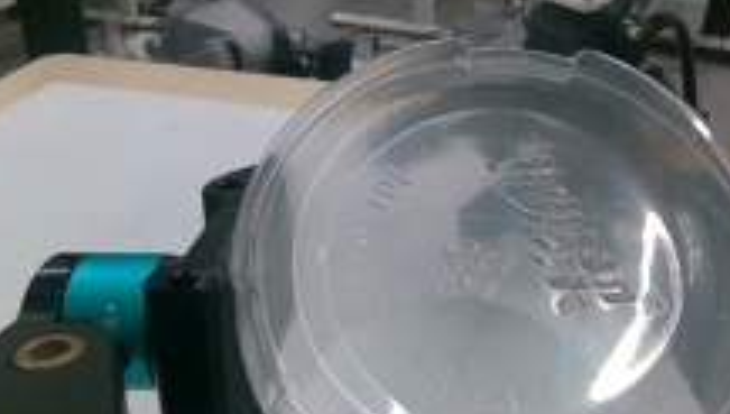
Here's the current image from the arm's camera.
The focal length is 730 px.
From the lens, the spot at (79, 334) is about 0.072 metres away.
The actual distance between the cup at (502, 365) and the spot at (21, 207) is close to 0.434 metres.
The depth of the cup at (502, 365) is 0.080 metres.
In this image, the depth of the spot at (5, 371) is roughly 0.067 metres.
The spot at (721, 122) is at a depth of 2.429 metres.
From the lens, the spot at (563, 122) is about 0.088 metres away.
The spot at (587, 163) appears at a camera distance of 0.086 metres.
In this image, the depth of the spot at (21, 207) is roughly 0.453 metres.
